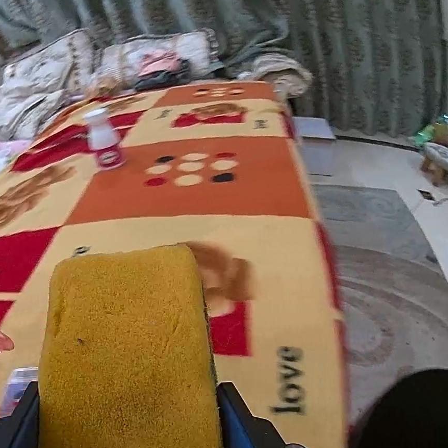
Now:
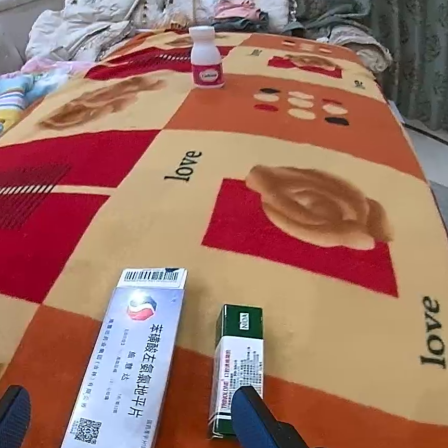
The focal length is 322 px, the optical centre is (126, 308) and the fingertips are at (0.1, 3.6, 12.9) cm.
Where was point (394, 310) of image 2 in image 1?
[247, 369]
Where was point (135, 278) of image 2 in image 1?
[25, 375]
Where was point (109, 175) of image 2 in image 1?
[16, 279]
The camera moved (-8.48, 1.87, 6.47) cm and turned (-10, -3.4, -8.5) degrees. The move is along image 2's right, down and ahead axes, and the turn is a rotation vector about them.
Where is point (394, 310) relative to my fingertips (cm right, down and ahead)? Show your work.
In image 1: (247, 369)
Lens distortion: too large to triangulate
Depth ≈ 16.3 cm
Right of the camera ≈ 18.4 cm
Down from the camera ≈ 0.2 cm
Offset = (right, down, depth) − fingertips = (18.4, 0.2, 16.3) − (0.1, 3.6, 12.9) = (18.3, -3.4, 3.4) cm
Is that point where the fingertips would close? no
